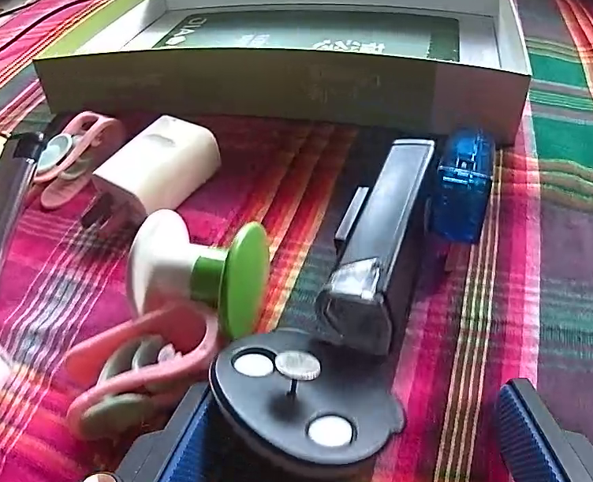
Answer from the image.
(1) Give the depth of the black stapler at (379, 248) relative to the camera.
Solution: The black stapler at (379, 248) sits about 122 mm away.
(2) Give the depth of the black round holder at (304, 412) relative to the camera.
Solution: The black round holder at (304, 412) sits about 101 mm away.
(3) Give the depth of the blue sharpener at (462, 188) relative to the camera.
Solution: The blue sharpener at (462, 188) sits about 126 mm away.
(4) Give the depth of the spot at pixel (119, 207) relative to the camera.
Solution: The spot at pixel (119, 207) sits about 172 mm away.
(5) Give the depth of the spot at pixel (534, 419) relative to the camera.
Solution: The spot at pixel (534, 419) sits about 86 mm away.
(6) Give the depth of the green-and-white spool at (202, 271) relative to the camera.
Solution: The green-and-white spool at (202, 271) sits about 125 mm away.
